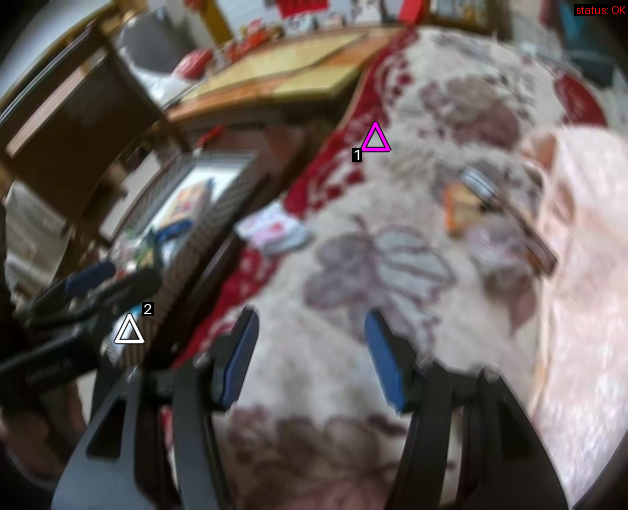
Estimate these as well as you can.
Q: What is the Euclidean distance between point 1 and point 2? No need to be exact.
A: 0.45 m
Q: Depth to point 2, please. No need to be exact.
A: 0.26 m
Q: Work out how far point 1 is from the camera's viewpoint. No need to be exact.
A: 0.31 m
